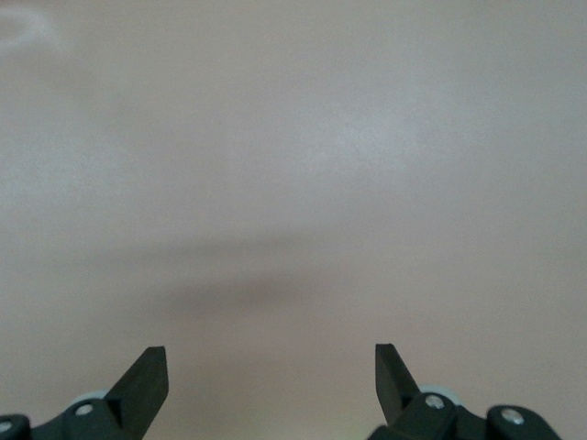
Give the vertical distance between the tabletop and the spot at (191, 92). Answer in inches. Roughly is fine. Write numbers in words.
Zero inches
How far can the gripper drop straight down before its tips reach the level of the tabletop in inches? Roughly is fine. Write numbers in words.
Nineteen inches
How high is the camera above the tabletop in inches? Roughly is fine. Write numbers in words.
Twenty-five inches
